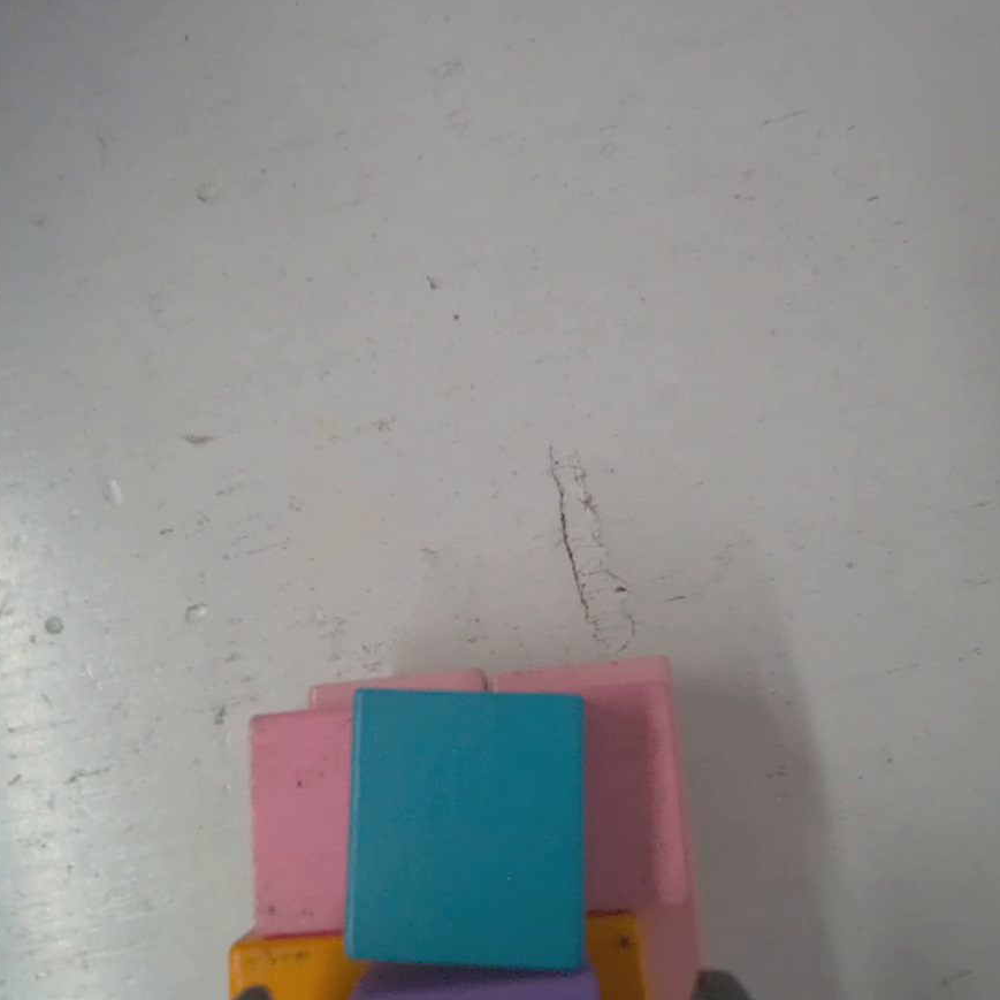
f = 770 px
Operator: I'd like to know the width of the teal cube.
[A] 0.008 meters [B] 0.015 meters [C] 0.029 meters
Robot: [C] 0.029 meters
